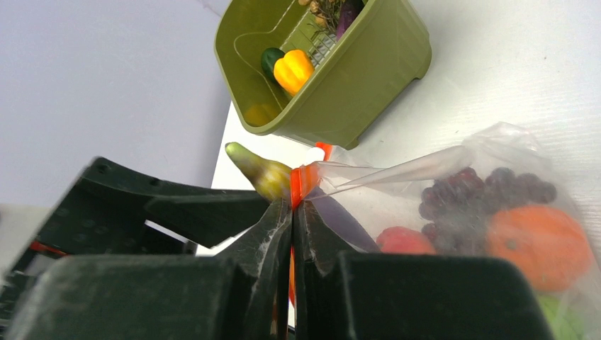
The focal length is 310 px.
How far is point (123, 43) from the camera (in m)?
0.72
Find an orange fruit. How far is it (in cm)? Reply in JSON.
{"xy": [535, 236], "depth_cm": 28.6}
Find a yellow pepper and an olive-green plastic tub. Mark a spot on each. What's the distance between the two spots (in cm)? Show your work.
Yellow pepper: pixel (293, 69), depth ≈ 53.4 cm
Olive-green plastic tub: pixel (378, 58), depth ≈ 36.9 cm
Gap in the image plane ≈ 11.4 cm
Depth gap = 53.4 - 36.9 = 16.5 cm
Total distance = √(gap in the image plane² + depth gap²) = √(11.4² + 16.5²) = 20.1 cm
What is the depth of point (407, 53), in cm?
39.0
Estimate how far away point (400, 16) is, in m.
0.35
